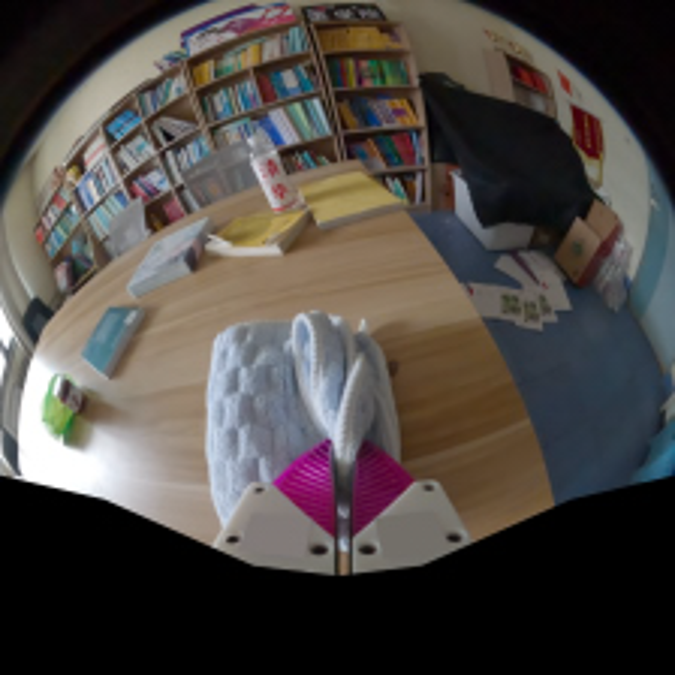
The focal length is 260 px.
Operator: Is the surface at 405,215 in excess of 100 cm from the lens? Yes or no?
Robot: no
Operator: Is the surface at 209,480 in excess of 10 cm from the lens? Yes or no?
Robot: yes
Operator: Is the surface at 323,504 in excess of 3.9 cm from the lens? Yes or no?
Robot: yes
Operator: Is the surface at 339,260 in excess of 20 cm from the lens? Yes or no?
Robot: yes
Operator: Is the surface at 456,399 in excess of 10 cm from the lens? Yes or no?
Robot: yes
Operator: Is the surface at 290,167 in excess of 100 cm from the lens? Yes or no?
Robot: yes
